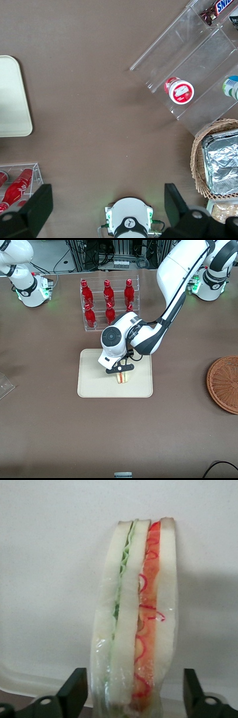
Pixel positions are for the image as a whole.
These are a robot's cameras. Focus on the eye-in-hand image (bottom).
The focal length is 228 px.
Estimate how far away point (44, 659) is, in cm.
23.3
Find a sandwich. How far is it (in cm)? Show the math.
Position in the image: (134, 630)
Edges: (92, 625), (177, 633)
Span in pixels = √((177 − 92)² + (633 − 625)²) = 85 px
Actual span ≈ 5.2 cm
Depth = focal length × actual span ÷ span in pixels = 228 × 5.2 ÷ 85 = 13.9 cm
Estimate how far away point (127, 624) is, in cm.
13.4
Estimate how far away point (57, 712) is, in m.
0.102
